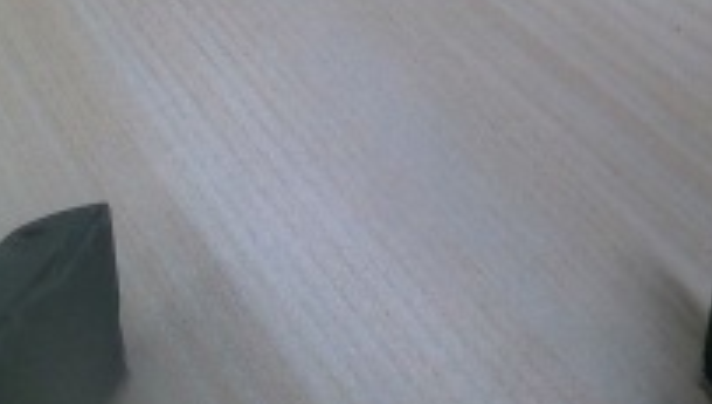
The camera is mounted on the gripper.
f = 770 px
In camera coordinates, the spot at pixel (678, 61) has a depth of 13cm.
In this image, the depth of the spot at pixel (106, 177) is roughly 12cm.
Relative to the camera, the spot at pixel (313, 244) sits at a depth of 11cm.
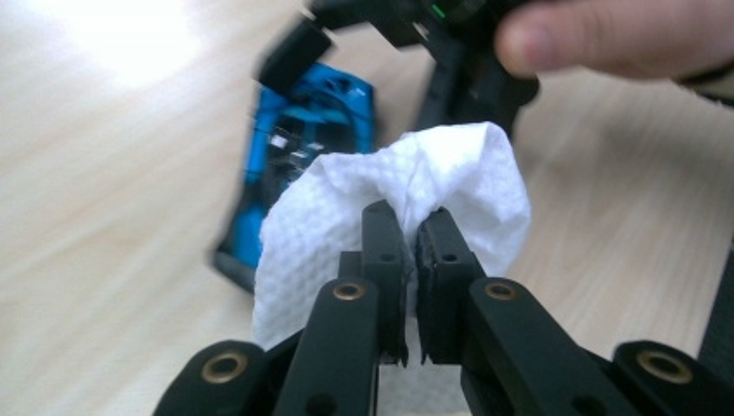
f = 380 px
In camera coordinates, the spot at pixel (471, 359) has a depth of 7cm.
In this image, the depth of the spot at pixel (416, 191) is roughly 9cm.
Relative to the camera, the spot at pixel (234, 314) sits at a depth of 17cm.
